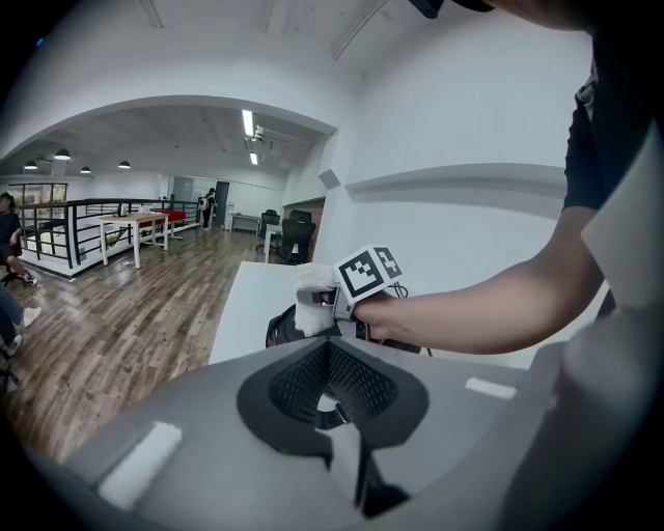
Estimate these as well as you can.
[INFO] nearer of the point at (221,193) and the cloth seen at (309,309): the cloth seen at (309,309)
[INFO] nearer of the point at (286,235) and the point at (320,137): the point at (286,235)
[INFO] nearer of the point at (392,305) and the point at (414,196): the point at (392,305)
